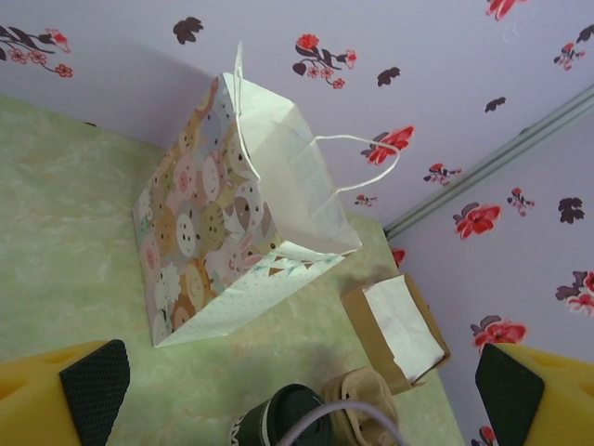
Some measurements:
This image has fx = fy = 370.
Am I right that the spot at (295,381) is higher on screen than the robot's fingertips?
No.

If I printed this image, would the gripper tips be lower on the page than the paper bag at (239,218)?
Yes.

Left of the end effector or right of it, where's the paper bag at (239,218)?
Left.

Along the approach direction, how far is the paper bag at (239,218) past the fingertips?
Roughly 23.0 cm ahead of the tips.

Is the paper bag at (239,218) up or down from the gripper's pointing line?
Move down.

